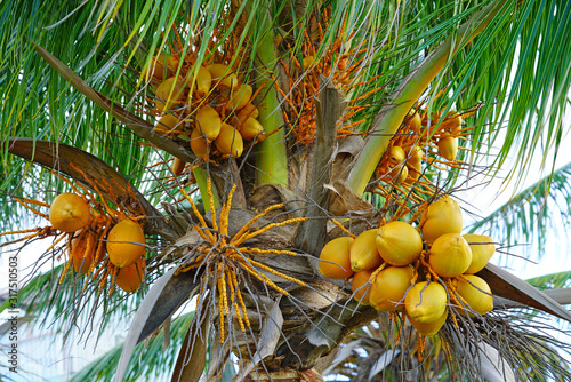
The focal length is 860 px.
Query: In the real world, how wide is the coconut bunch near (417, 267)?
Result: 2.0 ft.
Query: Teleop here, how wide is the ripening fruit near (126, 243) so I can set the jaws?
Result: 0.5 ft.
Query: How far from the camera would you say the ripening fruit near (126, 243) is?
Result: 11.8 ft.
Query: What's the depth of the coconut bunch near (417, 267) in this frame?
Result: 10.9 ft.
